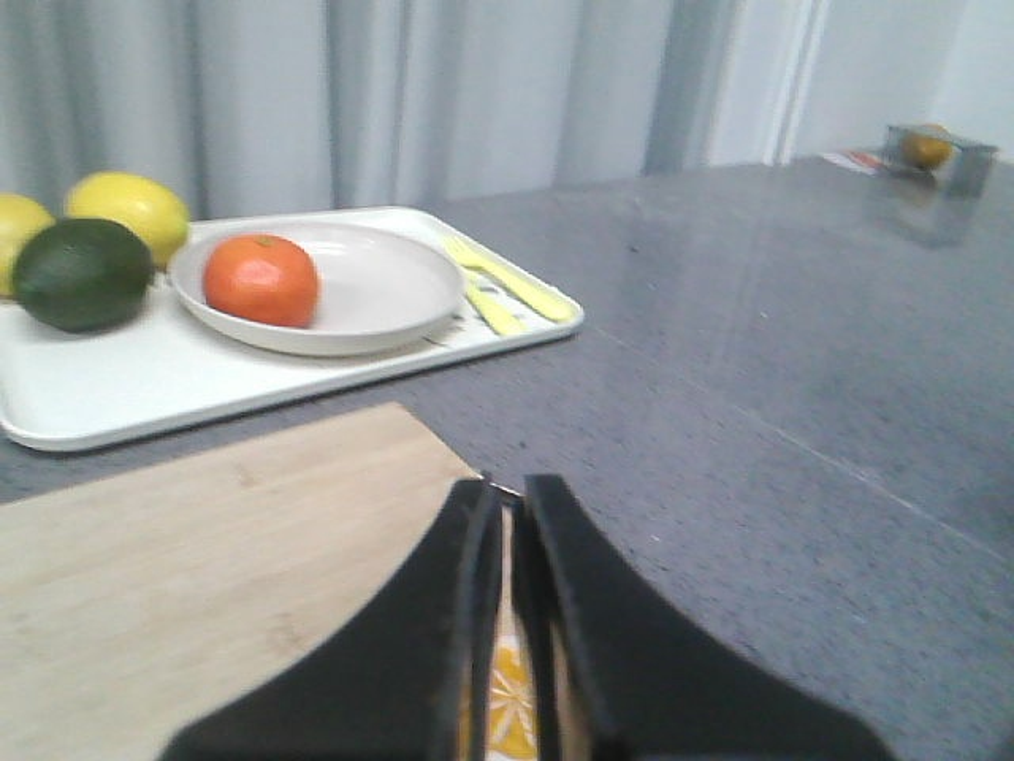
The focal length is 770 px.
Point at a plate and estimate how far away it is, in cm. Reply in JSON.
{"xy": [392, 289], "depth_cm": 60.5}
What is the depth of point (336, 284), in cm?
59.8
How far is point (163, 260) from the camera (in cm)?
56.4
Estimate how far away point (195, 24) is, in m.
0.64
